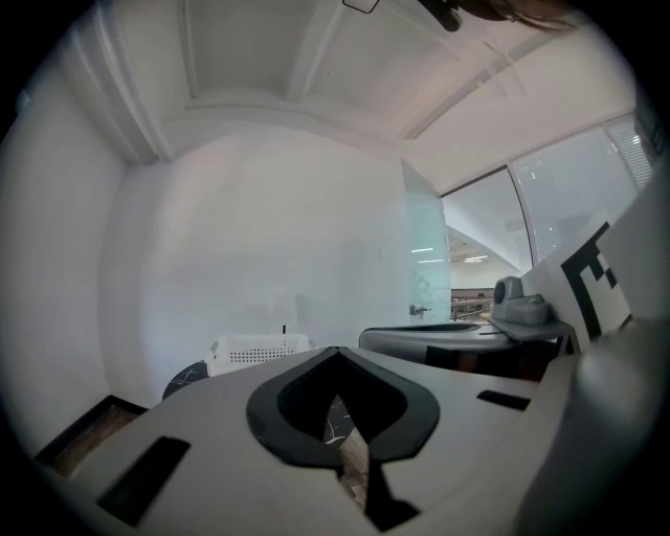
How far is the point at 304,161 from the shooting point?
44.39 inches

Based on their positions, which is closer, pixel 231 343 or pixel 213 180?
pixel 231 343

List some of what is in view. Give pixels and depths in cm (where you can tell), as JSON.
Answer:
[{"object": "table", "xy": [188, 376]}, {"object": "basket", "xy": [260, 352], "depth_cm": 58.1}]

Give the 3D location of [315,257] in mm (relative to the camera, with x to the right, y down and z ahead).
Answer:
(-138, -83, 1101)

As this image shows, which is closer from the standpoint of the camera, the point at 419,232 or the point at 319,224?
the point at 319,224

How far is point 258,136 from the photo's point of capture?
0.998m

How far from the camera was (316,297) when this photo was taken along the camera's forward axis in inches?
42.44

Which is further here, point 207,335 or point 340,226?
point 340,226

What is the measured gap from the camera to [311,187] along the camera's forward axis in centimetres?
113.3

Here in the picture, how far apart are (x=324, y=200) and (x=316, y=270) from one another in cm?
54.8

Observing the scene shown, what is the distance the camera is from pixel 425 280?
1.338m

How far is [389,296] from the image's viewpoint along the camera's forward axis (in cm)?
130.7

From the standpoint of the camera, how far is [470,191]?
7.676 ft

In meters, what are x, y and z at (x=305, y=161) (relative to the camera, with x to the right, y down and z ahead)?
(-0.244, -0.873, 1.131)

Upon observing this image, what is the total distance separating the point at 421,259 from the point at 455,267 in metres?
5.495

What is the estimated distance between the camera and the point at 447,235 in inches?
64.28

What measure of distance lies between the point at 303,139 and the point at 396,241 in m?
1.243

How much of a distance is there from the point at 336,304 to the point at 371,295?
30.2 cm
